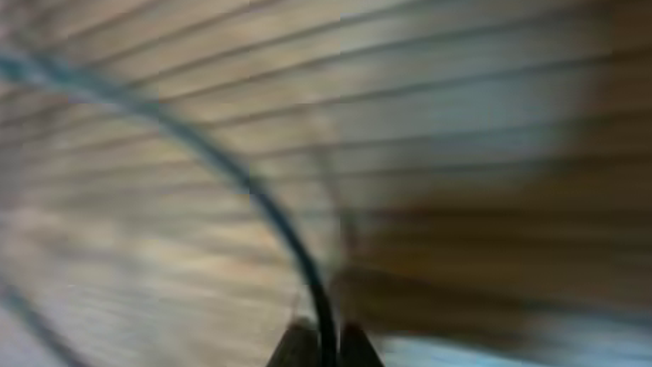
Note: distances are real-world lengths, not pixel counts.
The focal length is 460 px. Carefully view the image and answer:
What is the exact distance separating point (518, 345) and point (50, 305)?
0.170m

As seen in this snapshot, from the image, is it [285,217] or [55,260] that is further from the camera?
[55,260]

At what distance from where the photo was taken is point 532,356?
90mm

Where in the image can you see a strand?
[241,177]

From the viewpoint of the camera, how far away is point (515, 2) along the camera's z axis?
7.4cm

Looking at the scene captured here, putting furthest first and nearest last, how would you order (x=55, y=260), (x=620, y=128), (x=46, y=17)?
(x=55, y=260) → (x=46, y=17) → (x=620, y=128)

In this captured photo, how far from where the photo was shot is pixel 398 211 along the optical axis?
9.5 centimetres

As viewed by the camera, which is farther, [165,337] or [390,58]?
[165,337]

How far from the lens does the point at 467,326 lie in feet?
0.313

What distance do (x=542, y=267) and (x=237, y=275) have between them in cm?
7.5

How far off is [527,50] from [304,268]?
69 millimetres

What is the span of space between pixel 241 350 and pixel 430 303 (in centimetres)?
6.2

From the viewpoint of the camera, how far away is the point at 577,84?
0.239ft

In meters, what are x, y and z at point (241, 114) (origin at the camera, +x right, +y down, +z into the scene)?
(-0.020, -0.016, 0.108)

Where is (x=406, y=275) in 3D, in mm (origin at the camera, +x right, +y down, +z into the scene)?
(17, 20, 99)

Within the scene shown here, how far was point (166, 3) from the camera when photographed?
0.109 m

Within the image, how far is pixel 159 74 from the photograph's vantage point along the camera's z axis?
0.117 metres

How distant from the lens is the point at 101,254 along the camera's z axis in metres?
0.152
